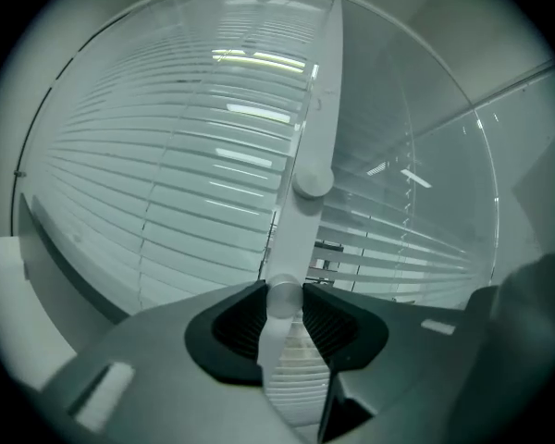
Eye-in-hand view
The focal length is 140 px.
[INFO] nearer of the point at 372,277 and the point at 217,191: The point at 217,191.
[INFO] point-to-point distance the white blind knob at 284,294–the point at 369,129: 209 mm.
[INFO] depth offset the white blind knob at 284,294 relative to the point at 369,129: -42 mm.
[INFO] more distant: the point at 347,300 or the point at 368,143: The point at 368,143.
